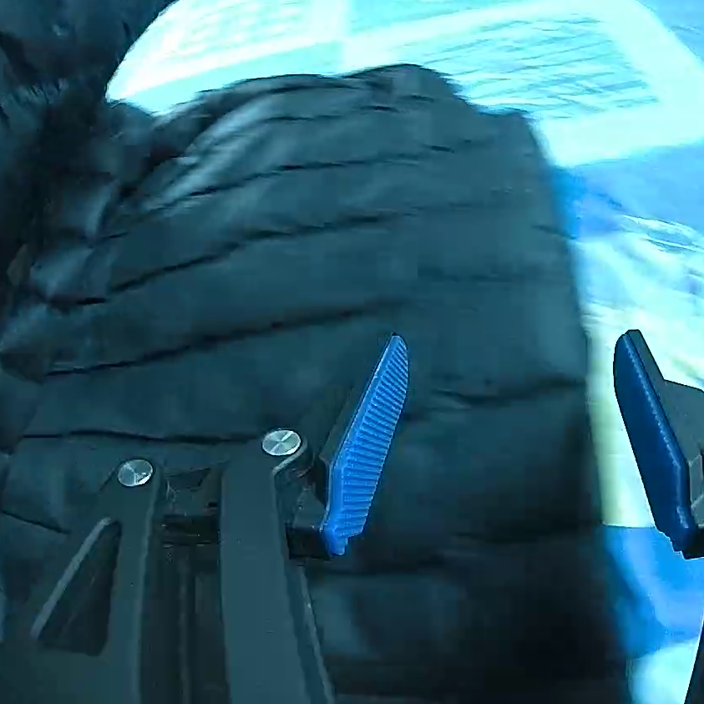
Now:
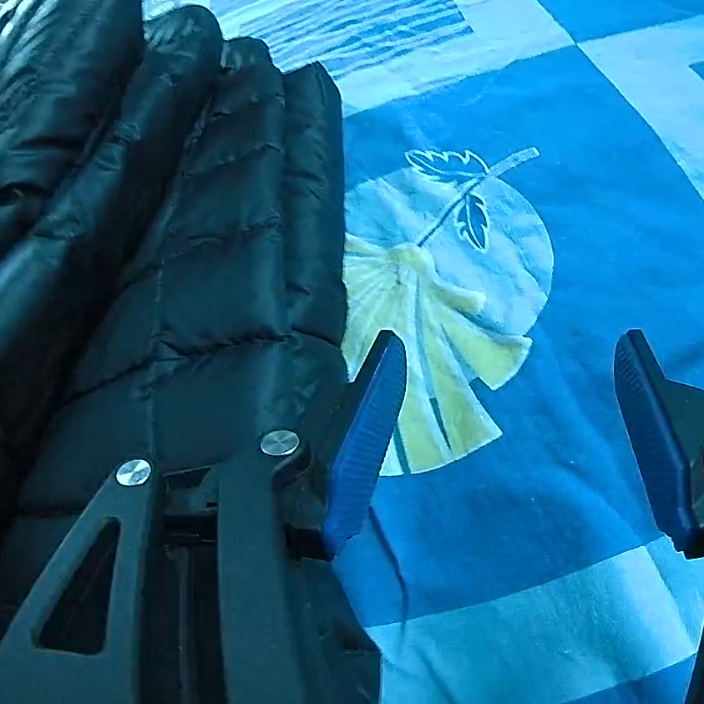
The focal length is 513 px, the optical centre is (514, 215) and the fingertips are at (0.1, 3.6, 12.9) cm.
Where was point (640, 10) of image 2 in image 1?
out of view
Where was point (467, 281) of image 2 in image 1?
[699, 348]
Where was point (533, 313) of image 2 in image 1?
out of view
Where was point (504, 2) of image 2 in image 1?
[685, 76]
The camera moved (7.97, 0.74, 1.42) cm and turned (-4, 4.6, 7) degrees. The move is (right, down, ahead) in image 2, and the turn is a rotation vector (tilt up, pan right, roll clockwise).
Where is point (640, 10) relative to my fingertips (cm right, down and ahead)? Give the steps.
Same point in image 1: out of view, so can't triangulate
Estimated depth ~ 28.4 cm
Right of the camera ~ 7.6 cm
Down from the camera ~ -12.4 cm
From the fingertips = (right, down, depth) - fingertips = (7.6, -12.4, 28.4) - (0.1, 3.6, 12.9) = (7.5, -16.0, 15.5) cm
Between the fingers? no
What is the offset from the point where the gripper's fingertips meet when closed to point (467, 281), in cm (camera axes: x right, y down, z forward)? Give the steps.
Same point in image 1: (699, 348)
Lens distortion: too large to triangulate
Estimated depth ~ 18.4 cm
Right of the camera = (x - centre x) * depth / focal length = (467 - 514) * 18.4 / 513 = -1.7 cm
Down from the camera = (y - centre y) * depth / focal length = (281 - 215) * 18.4 / 513 = 2.4 cm
From the fingertips = (right, down, depth) - fingertips = (-1.7, 2.4, 18.4) - (0.1, 3.6, 12.9) = (-1.8, -1.2, 5.5) cm
Between the fingers? no
